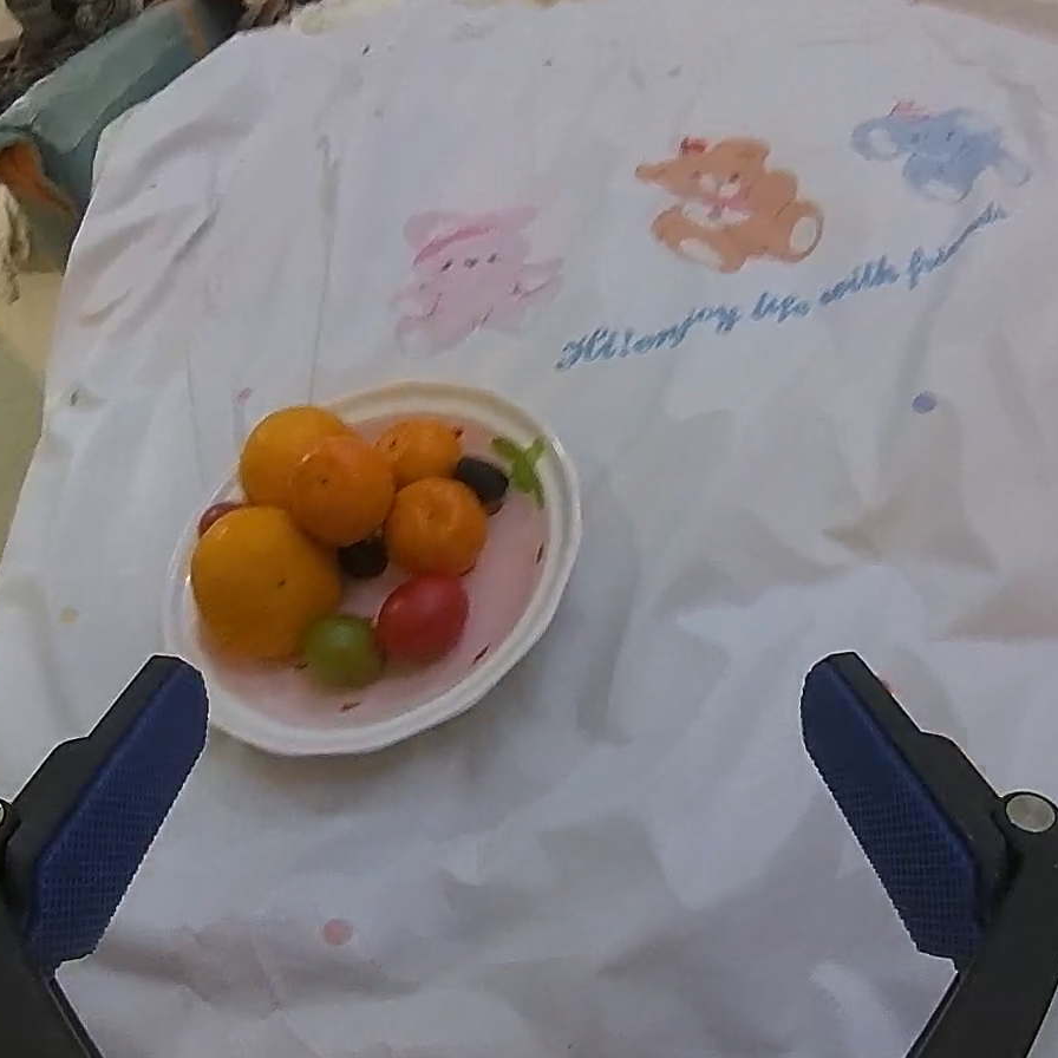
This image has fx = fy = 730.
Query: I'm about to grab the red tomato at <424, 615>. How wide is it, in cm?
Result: Just about 3.5 centimetres.
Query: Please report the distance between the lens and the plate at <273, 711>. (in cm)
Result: The camera is 27.2 centimetres from the plate at <273, 711>.
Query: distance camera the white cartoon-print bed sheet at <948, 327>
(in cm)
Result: 29.6 centimetres.
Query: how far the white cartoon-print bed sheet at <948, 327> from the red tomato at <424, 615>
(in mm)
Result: Approximately 272 millimetres.
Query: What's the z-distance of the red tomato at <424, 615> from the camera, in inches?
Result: I'd say 10.8 inches.
